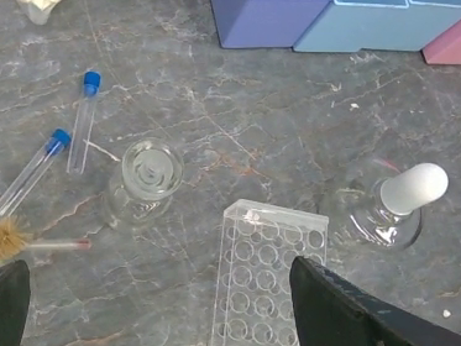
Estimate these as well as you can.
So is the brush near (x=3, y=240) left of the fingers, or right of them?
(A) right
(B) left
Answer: (B)
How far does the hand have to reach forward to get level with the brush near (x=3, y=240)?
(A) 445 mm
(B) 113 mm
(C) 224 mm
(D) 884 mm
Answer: (B)
